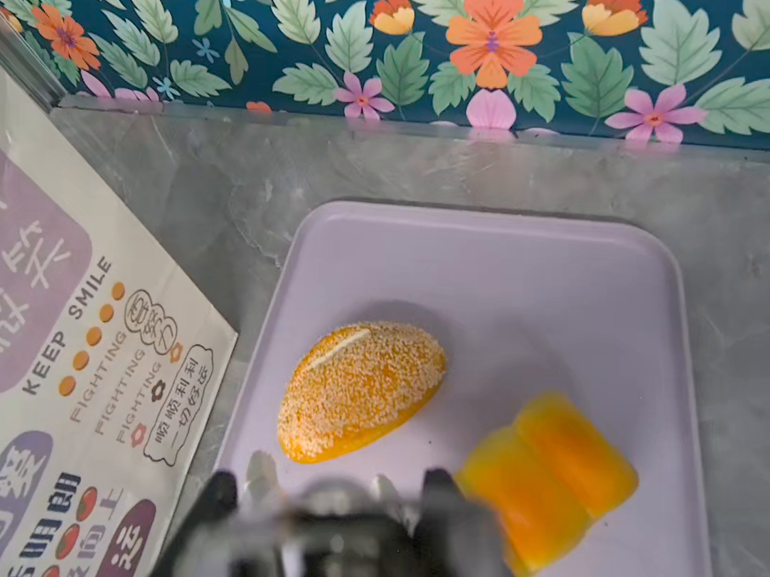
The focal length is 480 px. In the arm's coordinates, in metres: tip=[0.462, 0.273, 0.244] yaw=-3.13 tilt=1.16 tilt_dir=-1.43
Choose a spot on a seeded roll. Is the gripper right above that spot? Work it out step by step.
Seeded roll: at (360, 391)
Going straight down, the gripper lands at: (321, 491)
Offset right in the image: about -0.025 m (measured parallel to the ground, though from here the point appears right of the landing spot)
Offset up in the image: about 0.078 m
Image right, in the arm's axes = (cos(yaw), sin(yaw)) = (cos(-3.13), sin(-3.13)) = (-1.000, -0.012)
Image up, in the arm's axes = (-sin(yaw), cos(yaw)) = (0.012, -1.000)
Move = offset right * image right + offset up * image up = -0.025 * (-1.000, -0.012) + 0.078 * (0.012, -1.000) = (0.026, -0.078) m
Goal = tip + move = (0.462, 0.273) + (0.026, -0.078) = (0.488, 0.195) m
Distance to move = sqrt(0.026^2 + (-0.078)^2) = 0.082 m
Lined up (within 0.02 m)? 0.082 >= 0.02, so no
